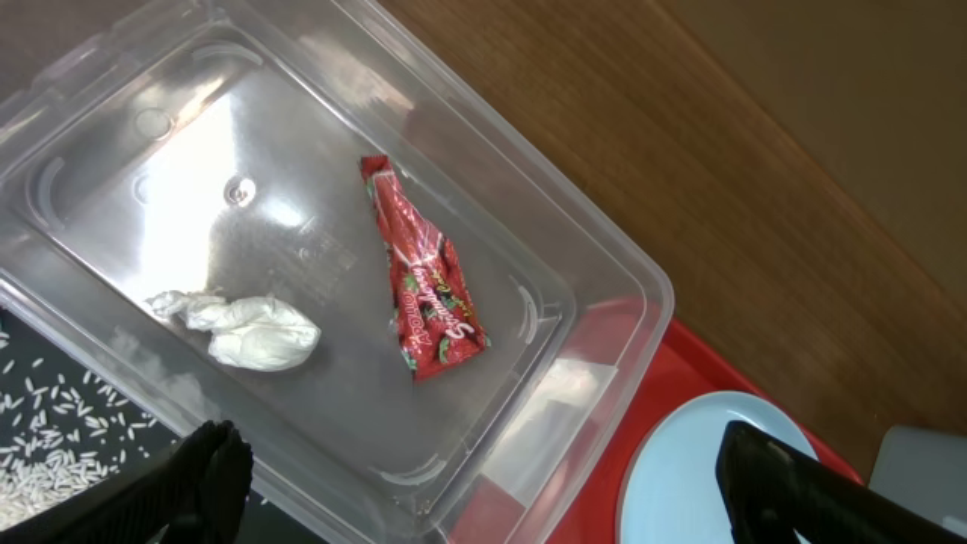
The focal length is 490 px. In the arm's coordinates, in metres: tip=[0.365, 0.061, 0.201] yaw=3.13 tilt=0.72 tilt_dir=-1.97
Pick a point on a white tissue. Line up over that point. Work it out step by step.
White tissue: pixel (263, 334)
Going straight down, the gripper lands at: (371, 398)
Error right in the image ≈ -0.058 m
Error up in the image ≈ 0.032 m
Image right, in the arm's axes = (cos(yaw), sin(yaw)) = (cos(3.13), sin(3.13)) = (-1.000, 0.012)
Image up, in the arm's axes = (-sin(yaw), cos(yaw)) = (-0.012, -1.000)
Move = error right · image right + error up · image up = -0.058 · (-1.000, 0.012) + 0.032 · (-0.012, -1.000) = (0.058, -0.033) m
Target = tip + move = (0.365, 0.061) + (0.058, -0.033) = (0.423, 0.028) m
Length of the move = √(0.058² + (-0.033)²) = 0.067 m
Lined up before the move (within 0.02 m)? 0.067 ≥ 0.02, so no
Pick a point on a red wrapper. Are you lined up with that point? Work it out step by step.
Red wrapper: pixel (441, 333)
Going straight down, the gripper lands at: (371, 398)
Error right in the image ≈ 0.039 m
Error up in the image ≈ 0.038 m
Image right, in the arm's axes = (cos(yaw), sin(yaw)) = (cos(3.13), sin(3.13)) = (-1.000, 0.012)
Image up, in the arm's axes = (-sin(yaw), cos(yaw)) = (-0.012, -1.000)
Move = error right · image right + error up · image up = 0.039 · (-1.000, 0.012) + 0.038 · (-0.012, -1.000) = (-0.039, -0.038) m
Target = tip + move = (0.365, 0.061) + (-0.039, -0.038) = (0.326, 0.023) m
Length of the move = √((-0.039)² + (-0.038)²) = 0.054 m
Lined up (within 0.02 m)? 0.054 ≥ 0.02, so no
